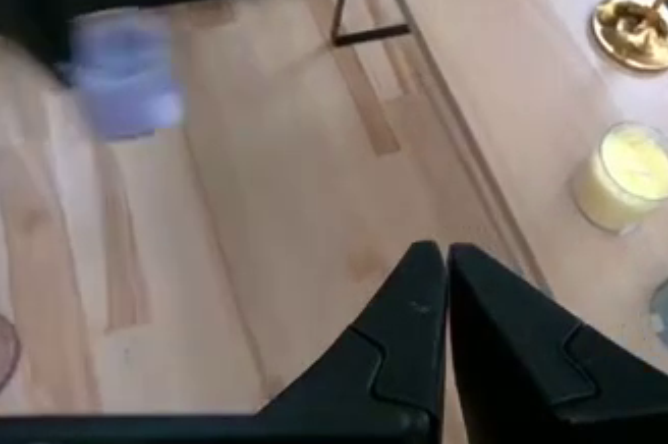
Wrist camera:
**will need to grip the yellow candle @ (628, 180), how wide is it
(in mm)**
44 mm

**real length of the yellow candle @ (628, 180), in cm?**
6.3 cm

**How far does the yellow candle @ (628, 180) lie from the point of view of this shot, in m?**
0.362 m

